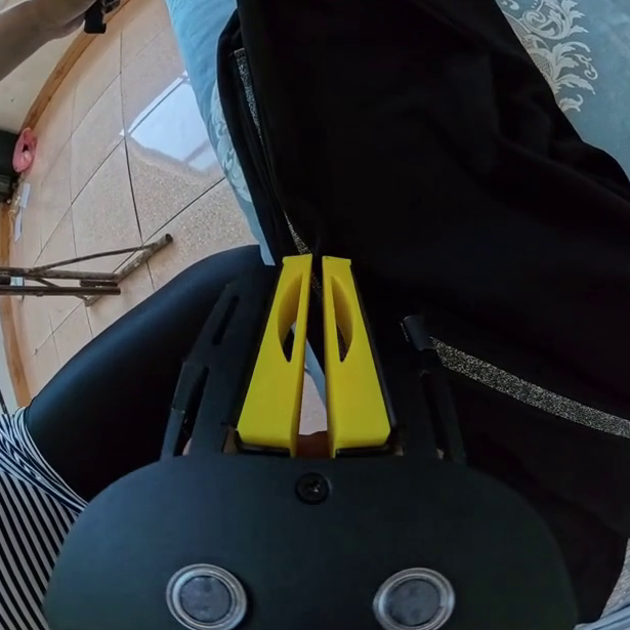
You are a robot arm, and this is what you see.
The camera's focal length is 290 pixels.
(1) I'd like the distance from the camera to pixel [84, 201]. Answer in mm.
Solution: 1356 millimetres
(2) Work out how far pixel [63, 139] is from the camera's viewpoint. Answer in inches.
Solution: 60 inches
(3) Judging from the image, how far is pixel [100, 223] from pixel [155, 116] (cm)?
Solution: 66 centimetres
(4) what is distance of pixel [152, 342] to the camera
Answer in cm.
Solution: 25 centimetres
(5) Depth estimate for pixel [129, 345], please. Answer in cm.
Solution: 25 centimetres
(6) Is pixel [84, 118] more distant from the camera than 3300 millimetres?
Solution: no
